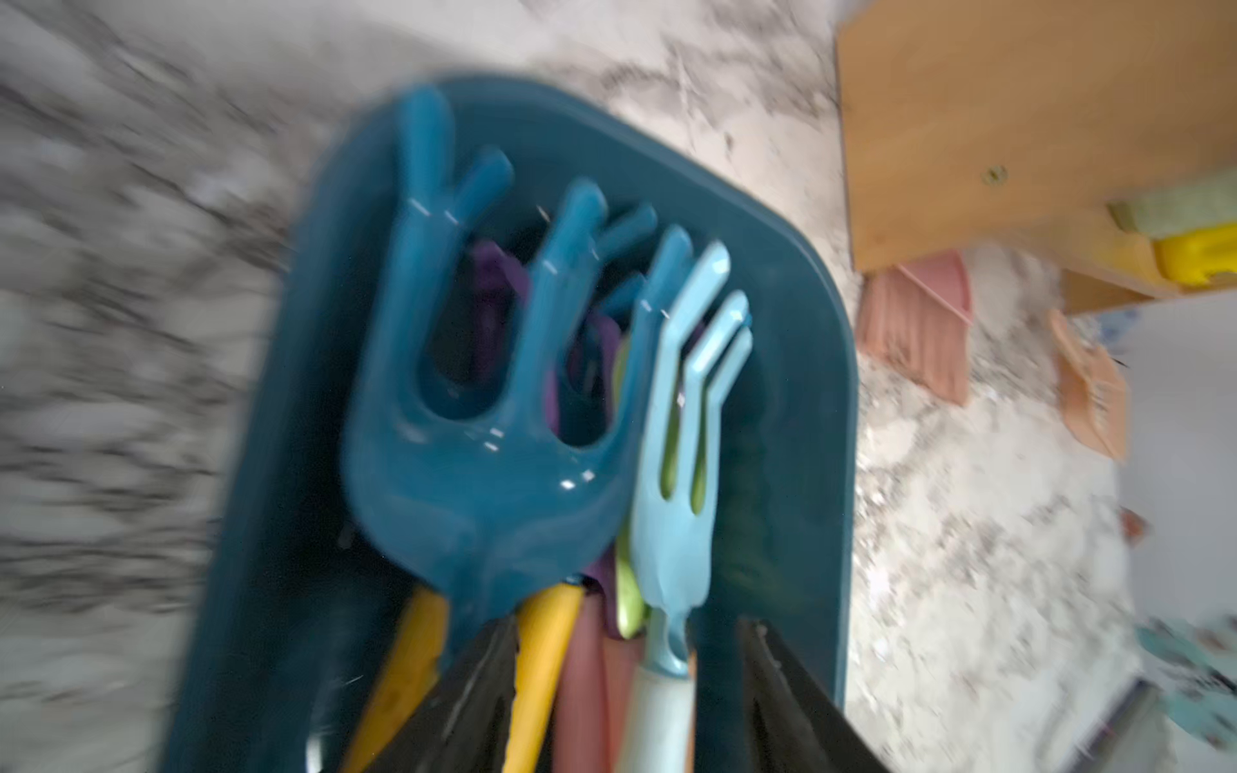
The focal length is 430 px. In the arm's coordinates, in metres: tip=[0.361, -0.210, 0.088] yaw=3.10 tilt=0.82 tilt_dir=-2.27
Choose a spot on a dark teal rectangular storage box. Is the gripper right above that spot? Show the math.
Dark teal rectangular storage box: at (803, 435)
Spot straight below the gripper: (511, 569)
Offset right in the picture ≈ 0.095 m
Offset up in the picture ≈ 0.045 m
Picture right, in the arm's axes = (cos(yaw), sin(yaw)) = (cos(3.10), sin(3.10)) = (-0.999, 0.042)
Picture up, in the arm's axes = (-sin(yaw), cos(yaw)) = (-0.042, -0.999)
Move = offset right × picture right + offset up × picture up = 0.095 × (-0.999, 0.042) + 0.045 × (-0.042, -0.999) = (-0.097, -0.041) m
Goal = tip + move = (0.361, -0.210) + (-0.097, -0.041) = (0.264, -0.251) m
Distance to move = √((-0.097)² + (-0.041)²) = 0.105 m
Lined up (within 0.02 m)? 0.105 ≥ 0.02, so no
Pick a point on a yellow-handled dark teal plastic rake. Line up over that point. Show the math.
Yellow-handled dark teal plastic rake: at (468, 495)
Spot straight below the gripper: (511, 569)
Offset right in the picture ≈ -0.029 m
Offset up in the picture ≈ 0.029 m
Picture right, in the arm's axes = (cos(yaw), sin(yaw)) = (cos(3.10), sin(3.10)) = (-0.999, 0.042)
Picture up, in the arm's axes = (-sin(yaw), cos(yaw)) = (-0.042, -0.999)
Move = offset right × picture right + offset up × picture up = -0.029 × (-0.999, 0.042) + 0.029 × (-0.042, -0.999) = (0.028, -0.030) m
Goal = tip + move = (0.361, -0.210) + (0.028, -0.030) = (0.389, -0.240) m
Distance to move = √(0.028² + (-0.030)²) = 0.041 m
Lined up before the move (within 0.02 m)? 0.041 ≥ 0.02, so no
